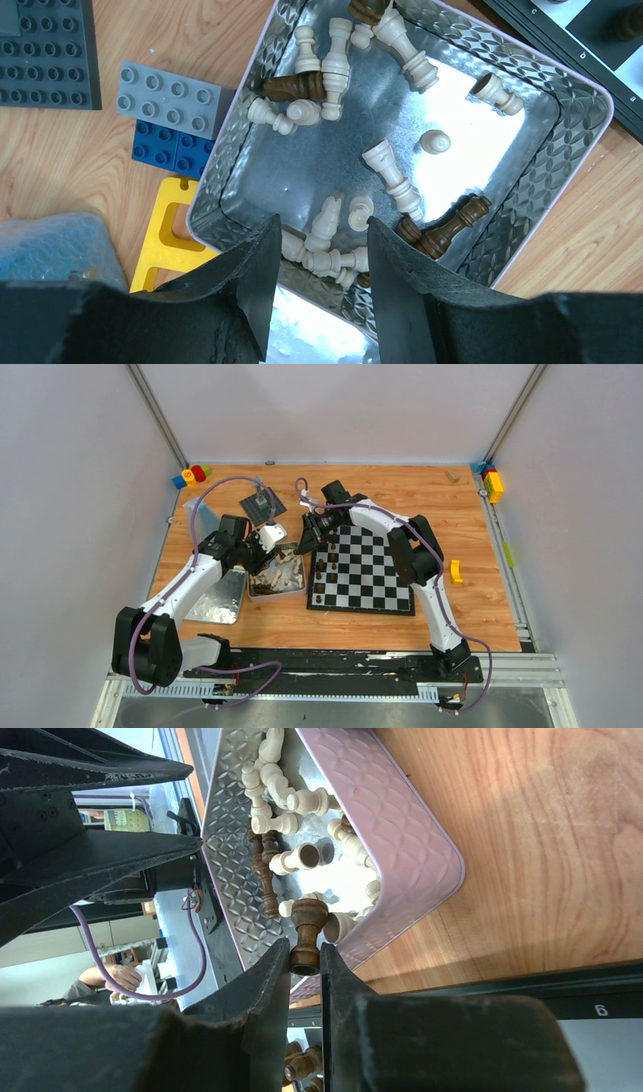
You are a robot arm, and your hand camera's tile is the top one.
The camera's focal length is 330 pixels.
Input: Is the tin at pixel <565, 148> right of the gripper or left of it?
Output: Right for the tin at pixel <565, 148>.
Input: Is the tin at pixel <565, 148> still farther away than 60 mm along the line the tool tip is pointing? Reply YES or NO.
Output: NO
